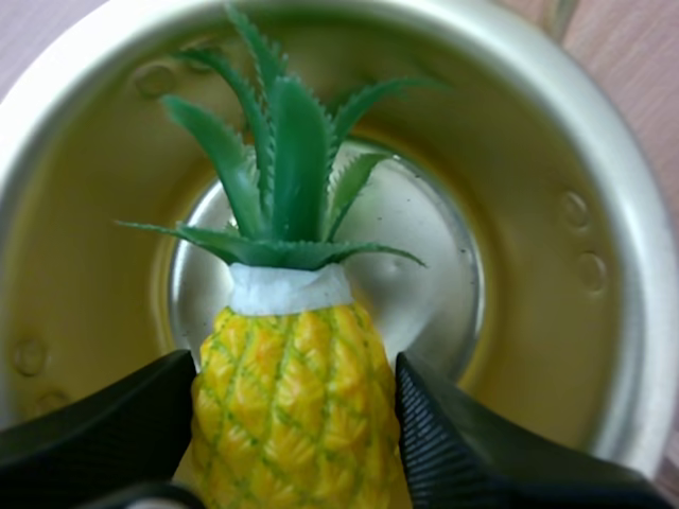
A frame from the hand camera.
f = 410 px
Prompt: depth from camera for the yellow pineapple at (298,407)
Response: Around 0.088 m.

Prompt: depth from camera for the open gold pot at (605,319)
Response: Around 0.096 m.

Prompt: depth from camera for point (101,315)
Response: Around 0.126 m.

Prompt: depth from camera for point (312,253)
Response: Around 0.100 m.

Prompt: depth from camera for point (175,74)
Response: Around 0.105 m.

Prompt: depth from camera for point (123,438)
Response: Around 0.083 m.

